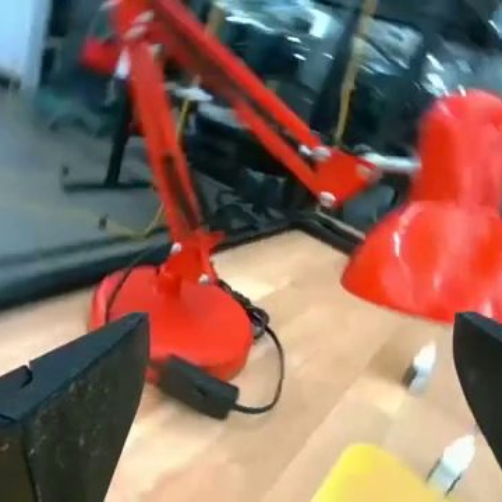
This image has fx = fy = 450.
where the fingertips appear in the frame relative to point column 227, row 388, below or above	above
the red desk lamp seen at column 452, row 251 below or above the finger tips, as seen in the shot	above
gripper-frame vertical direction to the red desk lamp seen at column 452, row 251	down
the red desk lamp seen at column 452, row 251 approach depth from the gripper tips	14.4 centimeters
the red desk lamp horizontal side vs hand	right
